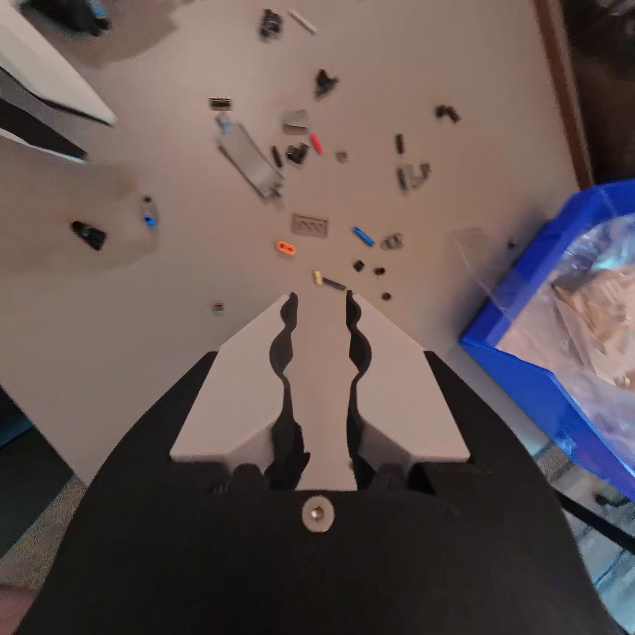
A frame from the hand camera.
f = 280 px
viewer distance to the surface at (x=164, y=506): 0.05 m
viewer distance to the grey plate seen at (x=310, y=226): 0.25 m
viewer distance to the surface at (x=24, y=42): 0.12 m
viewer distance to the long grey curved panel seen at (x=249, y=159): 0.23 m
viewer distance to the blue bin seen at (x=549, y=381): 0.21 m
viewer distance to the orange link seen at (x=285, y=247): 0.24 m
